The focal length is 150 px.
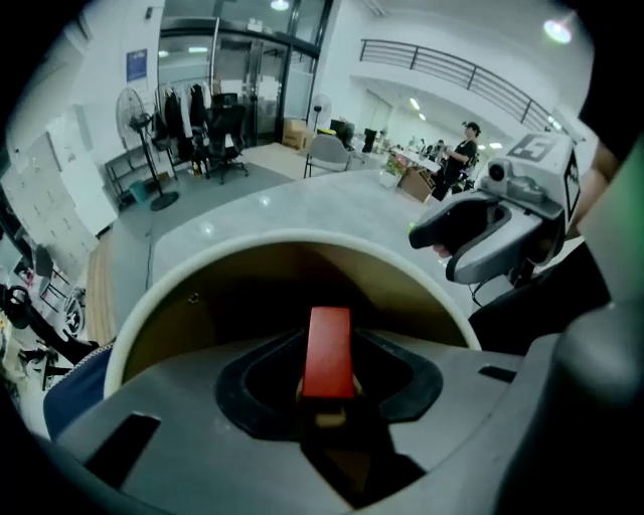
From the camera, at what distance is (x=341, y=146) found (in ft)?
4.20

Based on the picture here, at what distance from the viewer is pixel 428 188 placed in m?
0.60

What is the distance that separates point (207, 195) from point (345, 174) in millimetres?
1829

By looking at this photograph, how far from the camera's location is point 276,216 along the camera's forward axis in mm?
370

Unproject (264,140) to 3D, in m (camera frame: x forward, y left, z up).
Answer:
(2.973, 1.494, 2.749)

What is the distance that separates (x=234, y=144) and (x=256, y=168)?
25.56 inches

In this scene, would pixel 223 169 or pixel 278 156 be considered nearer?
pixel 223 169

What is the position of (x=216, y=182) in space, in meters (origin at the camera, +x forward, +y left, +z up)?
(1.737, 1.535, 1.018)

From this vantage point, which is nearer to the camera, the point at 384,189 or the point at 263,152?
the point at 384,189

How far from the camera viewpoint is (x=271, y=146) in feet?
10.21

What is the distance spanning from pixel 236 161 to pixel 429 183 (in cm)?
293.1

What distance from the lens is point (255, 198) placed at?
15.82 inches

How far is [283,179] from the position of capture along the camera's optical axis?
2055mm

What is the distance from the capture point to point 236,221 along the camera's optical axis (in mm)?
334

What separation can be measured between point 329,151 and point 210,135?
1477 millimetres

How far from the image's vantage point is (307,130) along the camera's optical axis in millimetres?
3001

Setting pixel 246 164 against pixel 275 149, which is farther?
pixel 275 149

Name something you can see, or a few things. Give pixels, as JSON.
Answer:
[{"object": "cream round container", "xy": [196, 274]}, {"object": "red rectangular toy block", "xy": [328, 352]}]
